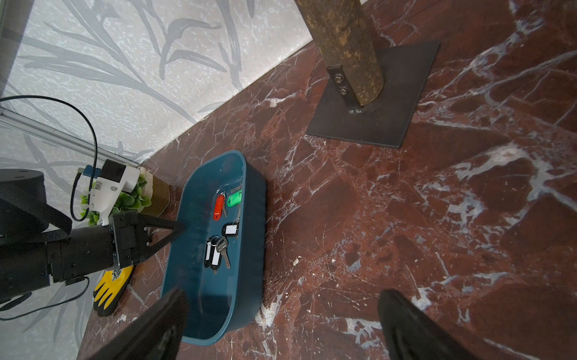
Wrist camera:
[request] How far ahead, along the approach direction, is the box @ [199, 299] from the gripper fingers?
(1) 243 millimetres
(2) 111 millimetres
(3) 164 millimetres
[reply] (3)
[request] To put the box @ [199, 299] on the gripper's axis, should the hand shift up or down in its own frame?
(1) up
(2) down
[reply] (2)
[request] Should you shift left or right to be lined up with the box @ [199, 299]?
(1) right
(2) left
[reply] (2)
